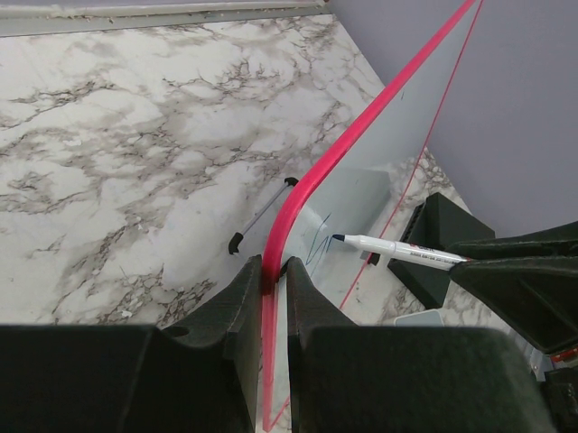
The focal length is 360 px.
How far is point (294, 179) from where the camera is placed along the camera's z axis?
49.2cm

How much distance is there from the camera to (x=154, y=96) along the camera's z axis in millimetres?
424

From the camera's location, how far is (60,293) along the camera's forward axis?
29.8 cm

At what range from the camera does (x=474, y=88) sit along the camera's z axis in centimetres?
66.6

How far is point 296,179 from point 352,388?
47.0 cm

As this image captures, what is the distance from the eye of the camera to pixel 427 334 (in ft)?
0.109

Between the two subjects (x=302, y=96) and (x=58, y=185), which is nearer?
(x=58, y=185)

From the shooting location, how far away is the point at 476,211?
764 millimetres

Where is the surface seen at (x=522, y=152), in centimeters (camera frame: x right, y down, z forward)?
(43.4, -13.0, 65.9)

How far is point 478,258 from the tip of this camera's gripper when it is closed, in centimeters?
13.5

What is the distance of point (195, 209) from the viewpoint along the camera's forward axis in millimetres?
396

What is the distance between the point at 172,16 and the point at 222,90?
0.129 meters

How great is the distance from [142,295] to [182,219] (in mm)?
91

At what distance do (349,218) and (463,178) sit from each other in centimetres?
62.4

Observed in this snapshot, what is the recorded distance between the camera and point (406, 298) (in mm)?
528

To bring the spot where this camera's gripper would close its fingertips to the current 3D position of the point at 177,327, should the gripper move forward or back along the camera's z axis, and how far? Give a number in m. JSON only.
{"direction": "back", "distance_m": 0.074}

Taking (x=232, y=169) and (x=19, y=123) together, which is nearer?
(x=19, y=123)

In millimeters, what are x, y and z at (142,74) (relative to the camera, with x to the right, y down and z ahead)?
(-182, -178, 425)

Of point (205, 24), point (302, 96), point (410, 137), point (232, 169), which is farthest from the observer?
point (302, 96)

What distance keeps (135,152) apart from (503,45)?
2.059ft

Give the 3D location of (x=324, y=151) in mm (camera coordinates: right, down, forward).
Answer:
(51, -109, 553)

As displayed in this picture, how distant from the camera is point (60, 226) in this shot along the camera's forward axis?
31.7 cm

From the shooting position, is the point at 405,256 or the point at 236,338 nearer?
the point at 236,338

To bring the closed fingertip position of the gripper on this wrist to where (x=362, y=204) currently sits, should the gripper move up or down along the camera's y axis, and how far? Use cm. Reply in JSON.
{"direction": "up", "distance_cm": 3.1}

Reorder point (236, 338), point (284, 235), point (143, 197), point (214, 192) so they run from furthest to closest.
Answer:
point (214, 192) > point (143, 197) > point (284, 235) > point (236, 338)

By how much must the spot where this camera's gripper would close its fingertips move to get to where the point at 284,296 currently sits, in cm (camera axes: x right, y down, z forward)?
(0.3, 1.5, 0.8)

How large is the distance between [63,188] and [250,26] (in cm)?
40.3
